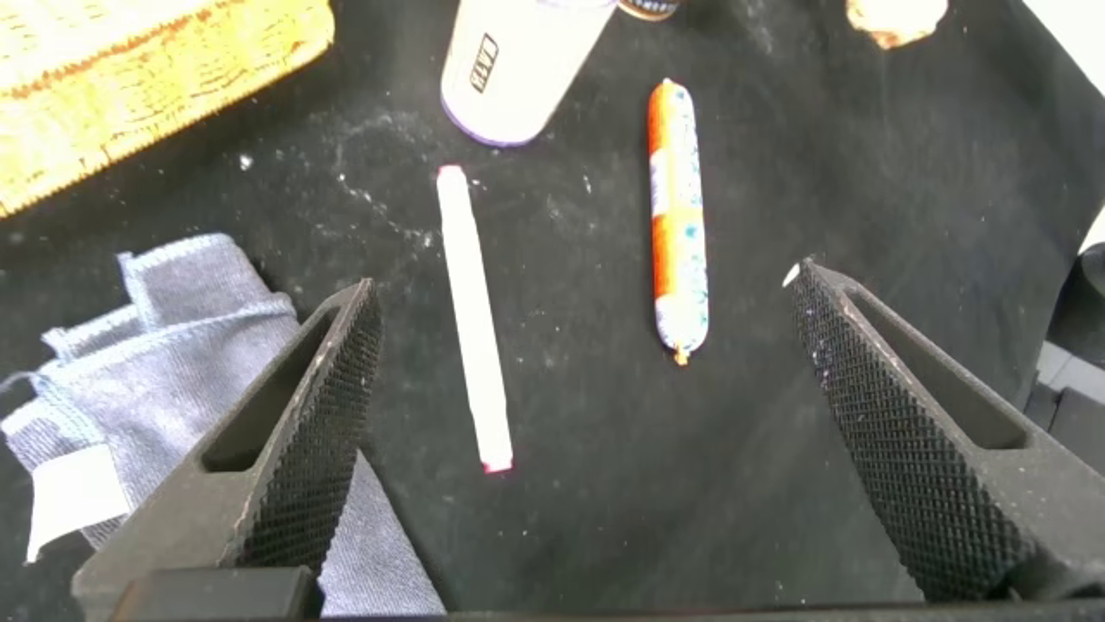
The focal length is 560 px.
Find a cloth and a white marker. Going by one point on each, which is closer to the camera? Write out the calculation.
Cloth: pixel (151, 372), depth ≈ 19.8 cm
White marker: pixel (458, 223), depth ≈ 28.3 cm
Depths: 19.8 < 28.3
Answer: cloth
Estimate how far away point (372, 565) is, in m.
0.21
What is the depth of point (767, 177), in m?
0.38
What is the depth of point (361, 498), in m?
0.22
